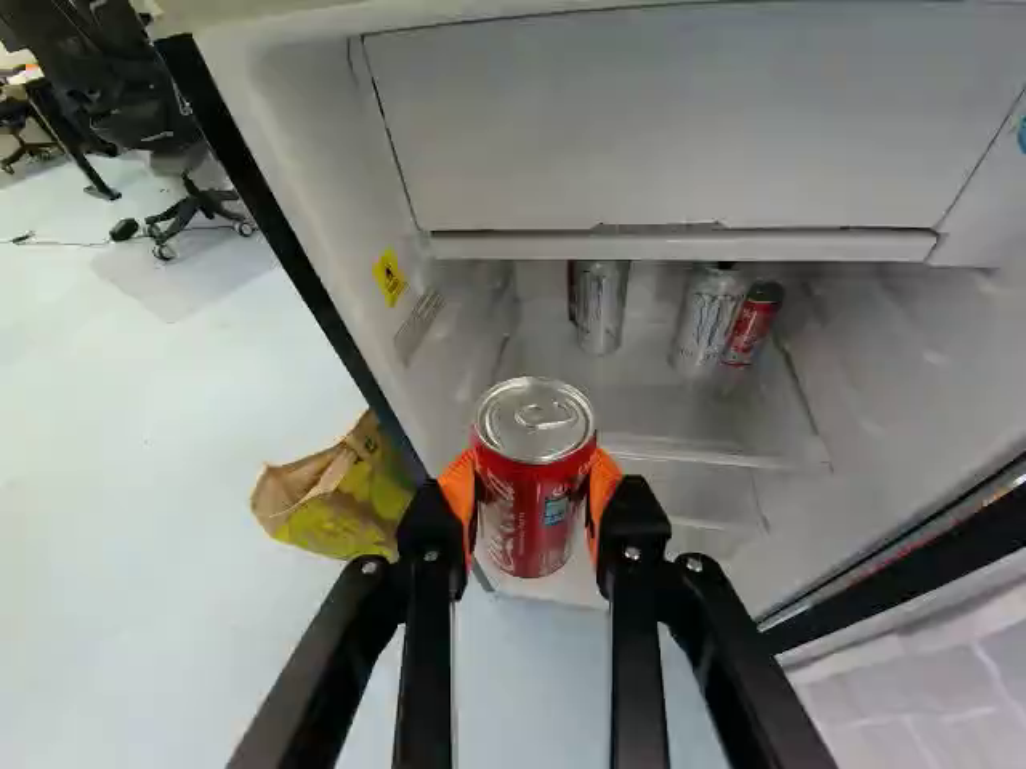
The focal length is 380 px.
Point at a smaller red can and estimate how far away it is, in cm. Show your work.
Location: (754, 327)
Edge pixels: (731, 365), (772, 282)
Size in the image = sqrt((772 - 731)**2 + (365 - 282)**2) = 93 px
Actual size ~ 10.8 cm
Distance = focal length * actual size / size in the image = 380 * 10.8 / 93 = 44.1 cm
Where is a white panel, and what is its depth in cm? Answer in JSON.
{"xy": [675, 130], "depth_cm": 20.1}
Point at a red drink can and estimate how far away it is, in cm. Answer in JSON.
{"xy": [533, 510], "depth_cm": 15.9}
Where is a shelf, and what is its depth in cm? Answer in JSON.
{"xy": [675, 415], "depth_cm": 64.5}
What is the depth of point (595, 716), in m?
0.58
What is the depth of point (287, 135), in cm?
16.9
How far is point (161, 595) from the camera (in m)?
0.76
